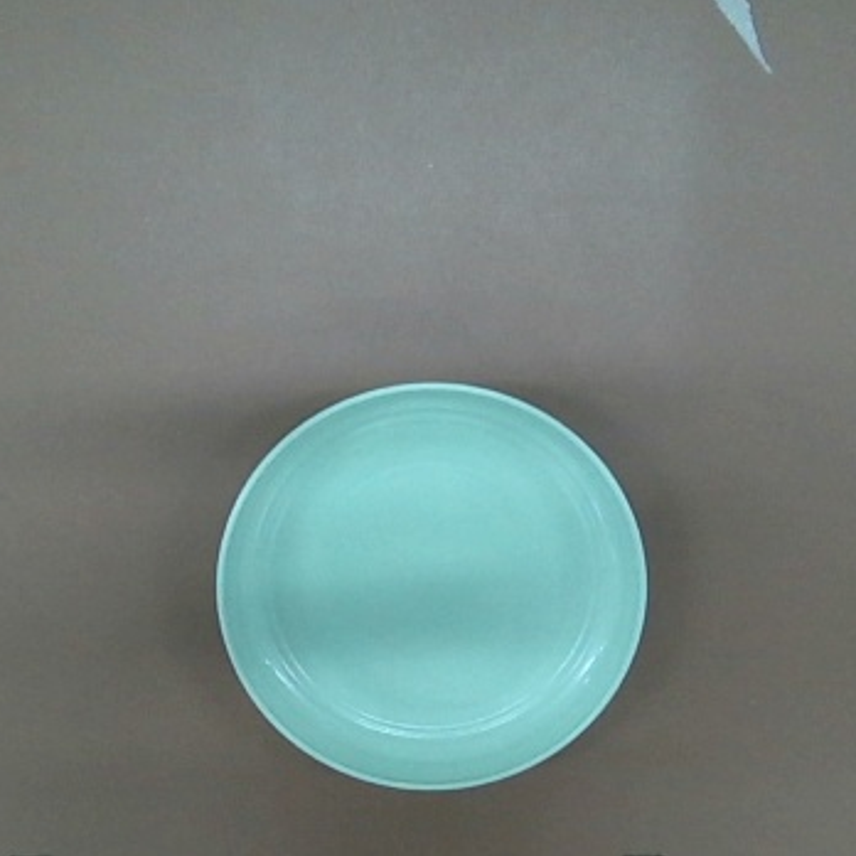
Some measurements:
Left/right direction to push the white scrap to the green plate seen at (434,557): left.
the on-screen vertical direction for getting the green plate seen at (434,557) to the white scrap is up
